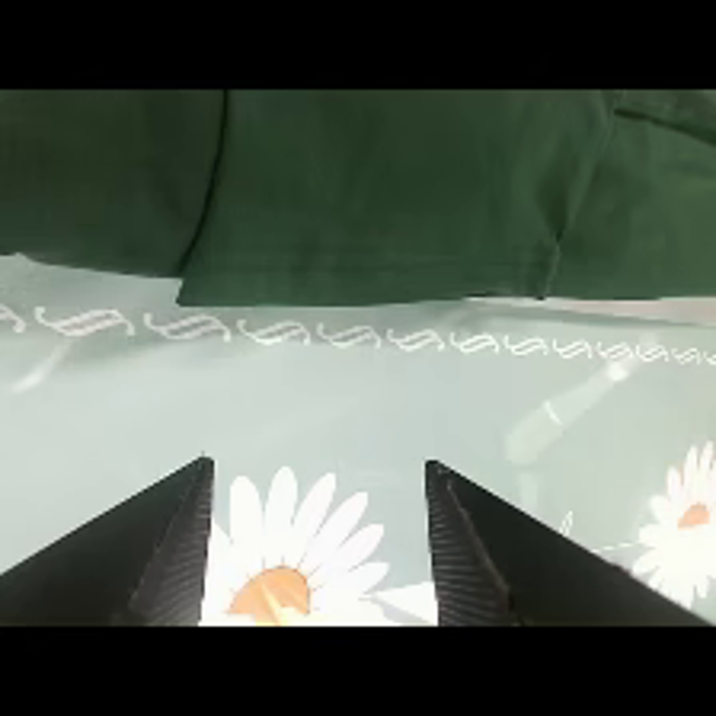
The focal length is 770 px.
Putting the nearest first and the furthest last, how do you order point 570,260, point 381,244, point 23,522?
1. point 23,522
2. point 381,244
3. point 570,260

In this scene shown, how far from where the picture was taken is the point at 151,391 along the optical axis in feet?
0.858

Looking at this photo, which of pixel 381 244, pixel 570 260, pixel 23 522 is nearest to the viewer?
pixel 23 522

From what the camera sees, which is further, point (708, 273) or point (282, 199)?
point (708, 273)

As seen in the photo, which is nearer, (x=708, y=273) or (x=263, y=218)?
(x=263, y=218)

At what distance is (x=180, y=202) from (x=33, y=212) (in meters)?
0.047

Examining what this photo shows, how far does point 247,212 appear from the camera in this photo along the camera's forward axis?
0.881 ft

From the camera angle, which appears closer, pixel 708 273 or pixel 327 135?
pixel 327 135

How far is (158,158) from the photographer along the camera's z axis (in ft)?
0.808

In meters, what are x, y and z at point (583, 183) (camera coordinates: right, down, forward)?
(0.118, -0.088, 0.362)

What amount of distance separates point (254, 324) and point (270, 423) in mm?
39

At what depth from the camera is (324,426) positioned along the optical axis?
0.307 meters

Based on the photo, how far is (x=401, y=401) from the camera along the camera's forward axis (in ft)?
1.074

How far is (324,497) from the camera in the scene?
0.314 metres

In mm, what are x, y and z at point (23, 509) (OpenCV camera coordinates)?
(-99, 45, 245)

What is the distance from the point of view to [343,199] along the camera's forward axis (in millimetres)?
289

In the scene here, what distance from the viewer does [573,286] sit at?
372 mm

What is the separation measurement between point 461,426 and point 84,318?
18.0 centimetres

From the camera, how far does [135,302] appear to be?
252 millimetres

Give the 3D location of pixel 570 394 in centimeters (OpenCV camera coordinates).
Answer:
(12.1, 1.2, 39.3)

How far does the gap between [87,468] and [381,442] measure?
0.125 metres

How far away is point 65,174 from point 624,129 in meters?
0.270

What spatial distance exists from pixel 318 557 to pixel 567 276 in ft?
0.582
